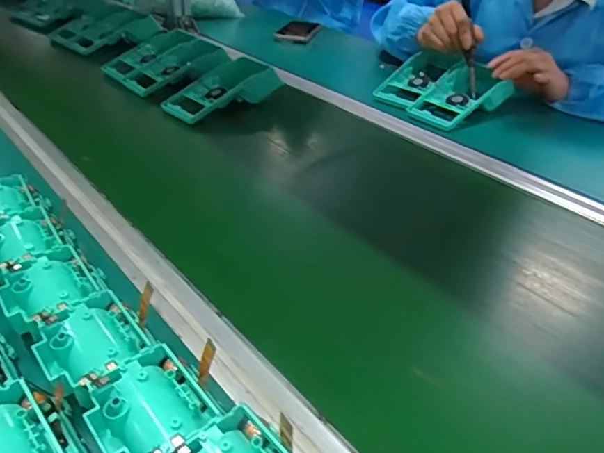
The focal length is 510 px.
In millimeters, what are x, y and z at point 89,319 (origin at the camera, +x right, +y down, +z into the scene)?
(-153, 67, 370)

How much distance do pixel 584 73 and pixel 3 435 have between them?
91.1cm

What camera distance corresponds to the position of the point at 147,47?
94.3cm

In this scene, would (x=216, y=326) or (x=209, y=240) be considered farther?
(x=209, y=240)

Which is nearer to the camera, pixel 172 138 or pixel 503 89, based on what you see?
pixel 503 89

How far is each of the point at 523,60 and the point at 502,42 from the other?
16.9 cm

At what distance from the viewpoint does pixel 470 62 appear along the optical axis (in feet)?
2.724

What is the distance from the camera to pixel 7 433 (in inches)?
11.71

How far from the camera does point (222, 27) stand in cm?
130.4

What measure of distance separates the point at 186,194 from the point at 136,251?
840mm

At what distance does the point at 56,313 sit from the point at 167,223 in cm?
95.1

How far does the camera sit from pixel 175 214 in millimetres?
1317

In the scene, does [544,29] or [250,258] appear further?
[250,258]

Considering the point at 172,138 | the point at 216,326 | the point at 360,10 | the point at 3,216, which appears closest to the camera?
the point at 216,326

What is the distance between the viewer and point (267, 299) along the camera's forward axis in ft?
4.408

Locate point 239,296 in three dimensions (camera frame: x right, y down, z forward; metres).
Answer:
(-0.168, 0.189, 1.387)

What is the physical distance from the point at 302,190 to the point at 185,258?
0.361 meters

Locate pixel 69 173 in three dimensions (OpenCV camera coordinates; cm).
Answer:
(-26.4, -6.1, 58.3)

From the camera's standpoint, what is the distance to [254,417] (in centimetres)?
30.9

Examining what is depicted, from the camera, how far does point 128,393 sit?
322 mm

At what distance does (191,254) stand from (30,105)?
0.549m

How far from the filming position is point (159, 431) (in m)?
0.297

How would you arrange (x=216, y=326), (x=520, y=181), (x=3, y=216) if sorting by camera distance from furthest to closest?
1. (x=520, y=181)
2. (x=3, y=216)
3. (x=216, y=326)
